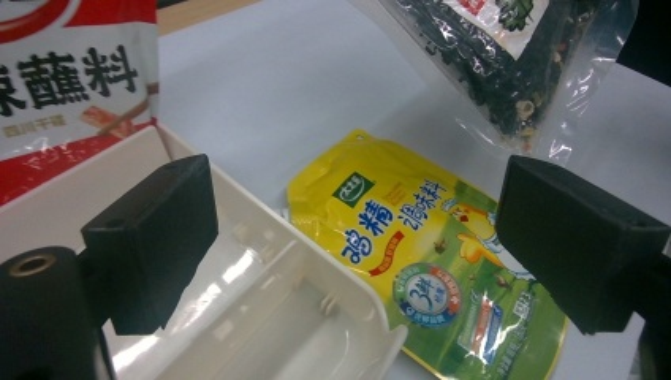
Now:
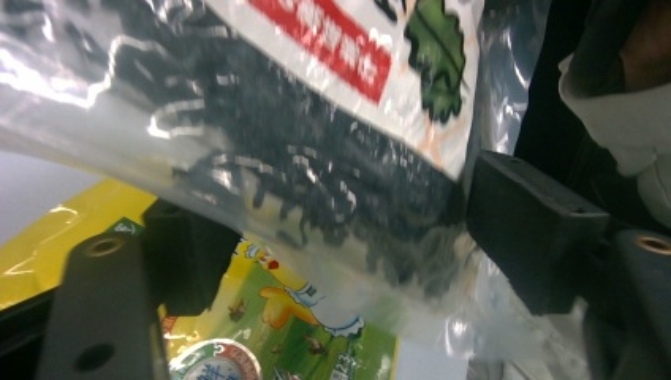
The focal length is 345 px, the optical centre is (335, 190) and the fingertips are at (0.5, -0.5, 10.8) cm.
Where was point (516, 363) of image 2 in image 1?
out of view
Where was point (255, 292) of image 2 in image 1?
[453, 235]
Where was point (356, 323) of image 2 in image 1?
[530, 274]
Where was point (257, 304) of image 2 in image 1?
[455, 244]
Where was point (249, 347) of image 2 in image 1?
[451, 272]
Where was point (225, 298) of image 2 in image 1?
[431, 236]
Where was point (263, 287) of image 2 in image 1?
[459, 232]
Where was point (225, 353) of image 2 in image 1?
[434, 273]
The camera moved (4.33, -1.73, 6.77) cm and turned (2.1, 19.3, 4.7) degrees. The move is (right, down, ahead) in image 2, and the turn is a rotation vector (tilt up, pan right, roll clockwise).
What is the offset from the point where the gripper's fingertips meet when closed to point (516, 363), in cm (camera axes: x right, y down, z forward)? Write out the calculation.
Same point in image 1: out of view, so can't triangulate
Depth by eye ~ 24.3 cm
Right of the camera ~ 12.9 cm
Down from the camera ~ 12.3 cm
From the fingertips = (right, down, depth) - fingertips = (12.9, 12.3, 24.3) - (0.5, -0.5, 10.8) = (12.4, 12.8, 13.5) cm
Between the fingers? no
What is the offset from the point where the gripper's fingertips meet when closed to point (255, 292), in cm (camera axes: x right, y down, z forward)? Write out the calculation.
Same point in image 1: (453, 235)
Lens distortion: small
With the camera's turn undone = (453, 235) rotated by (-2.1, -19.3, -4.7) degrees = (336, 240)
Parallax in x = 336 - 255 = 81 px
Pixels from centre = 336 - 335 = 1 px
Depth = (focal length * move right - pixels from centre * move ahead) / parallax = (345 * 4.33 - 1 * 6.77) / 81 = (1493.85 - 6.77) / 81 = 1487.08 / 81 = 18.4 cm
Right of the camera = (x - centre x) * depth / focal length = (255 - 335) * 18.4 / 345 = -4.3 cm
Down from the camera = (y - centre y) * depth / focal length = (292 - 190) * 18.4 / 345 = 5.4 cm
From the fingertips = (right, down, depth) - fingertips = (-4.3, 5.4, 18.4) - (0.5, -0.5, 10.8) = (-4.8, 5.9, 7.6) cm
Between the fingers? no
